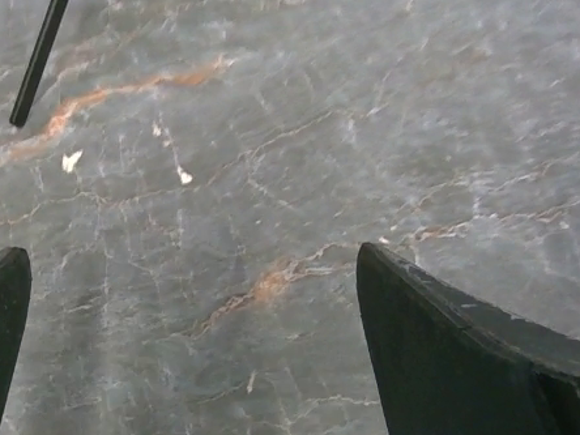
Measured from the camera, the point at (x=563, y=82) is 28.8 centimeters away.
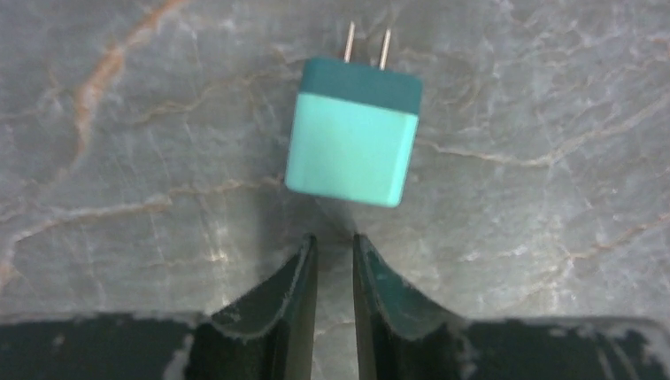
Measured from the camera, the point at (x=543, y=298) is 16.5 centimeters away.
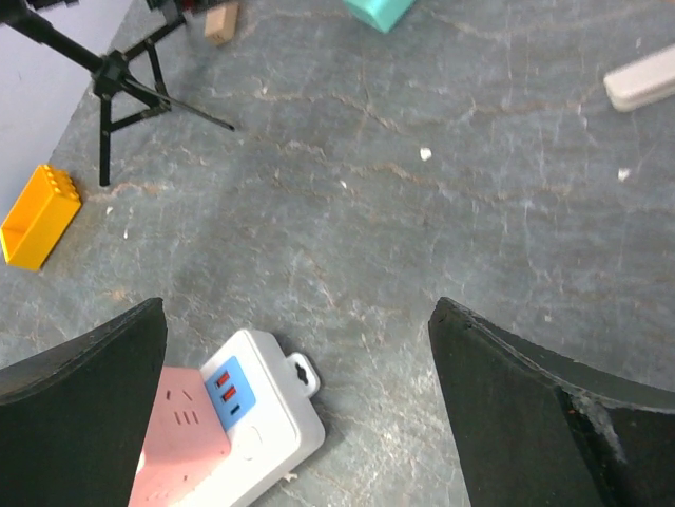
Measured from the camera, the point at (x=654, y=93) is 21.4 centimeters away.
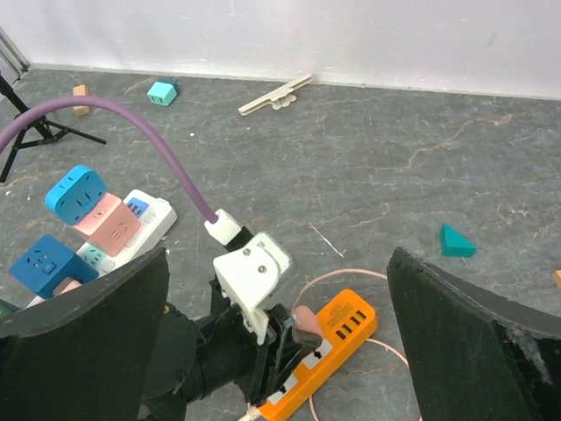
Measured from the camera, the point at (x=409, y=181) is 54.1 centimeters away.
